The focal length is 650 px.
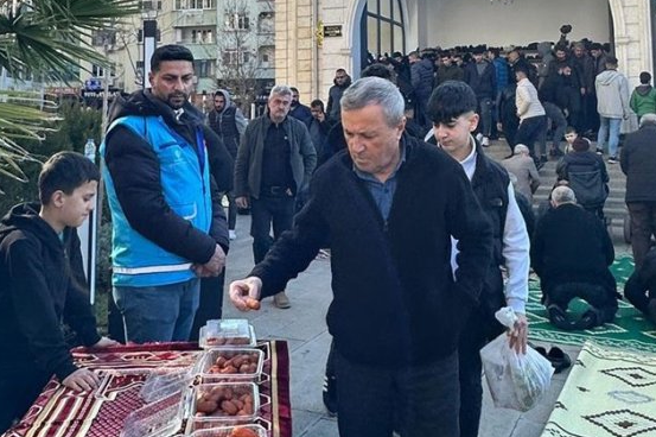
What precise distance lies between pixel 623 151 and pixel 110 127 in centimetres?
552

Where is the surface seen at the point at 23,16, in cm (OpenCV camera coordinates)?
(-250, -167, 520)

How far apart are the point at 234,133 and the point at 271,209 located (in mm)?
4490

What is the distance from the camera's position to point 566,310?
6168 mm

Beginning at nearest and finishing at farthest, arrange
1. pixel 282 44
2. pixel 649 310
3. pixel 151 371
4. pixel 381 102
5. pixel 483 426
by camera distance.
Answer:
pixel 381 102
pixel 151 371
pixel 483 426
pixel 649 310
pixel 282 44

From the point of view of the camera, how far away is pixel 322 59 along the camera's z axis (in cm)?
1569

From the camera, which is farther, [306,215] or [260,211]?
[260,211]

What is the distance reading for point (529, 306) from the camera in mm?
6770

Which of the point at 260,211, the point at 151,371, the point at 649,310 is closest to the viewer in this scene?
the point at 151,371

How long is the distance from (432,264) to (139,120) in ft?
6.17

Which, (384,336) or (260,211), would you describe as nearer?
(384,336)

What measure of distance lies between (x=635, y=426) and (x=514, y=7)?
56.2 feet

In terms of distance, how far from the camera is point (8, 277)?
2576 mm

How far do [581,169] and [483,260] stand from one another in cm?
577

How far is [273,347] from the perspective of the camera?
296 centimetres

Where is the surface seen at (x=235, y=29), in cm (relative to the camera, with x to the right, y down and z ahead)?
(-588, -1216, 4039)

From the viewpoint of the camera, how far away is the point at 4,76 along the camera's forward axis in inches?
249

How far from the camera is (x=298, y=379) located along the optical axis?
4941 millimetres

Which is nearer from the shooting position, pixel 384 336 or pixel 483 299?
pixel 384 336

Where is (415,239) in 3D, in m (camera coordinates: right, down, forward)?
(0.32, 0.07, 2.42)

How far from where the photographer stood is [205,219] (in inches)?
151

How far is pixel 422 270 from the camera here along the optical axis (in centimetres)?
242

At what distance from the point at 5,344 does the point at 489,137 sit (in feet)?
43.0
